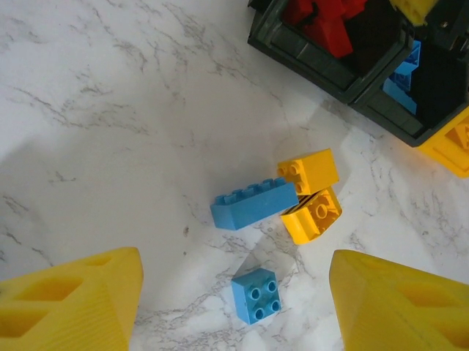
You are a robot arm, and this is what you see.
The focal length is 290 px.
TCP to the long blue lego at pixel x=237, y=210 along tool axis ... 9.8 centimetres
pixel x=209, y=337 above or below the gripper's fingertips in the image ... below
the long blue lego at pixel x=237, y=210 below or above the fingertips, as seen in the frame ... above
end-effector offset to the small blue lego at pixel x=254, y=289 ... right by 1.4 centimetres, down by 11.0 centimetres, forward by 7.7 centimetres
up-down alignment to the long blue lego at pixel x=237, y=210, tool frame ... down by 5.1 centimetres
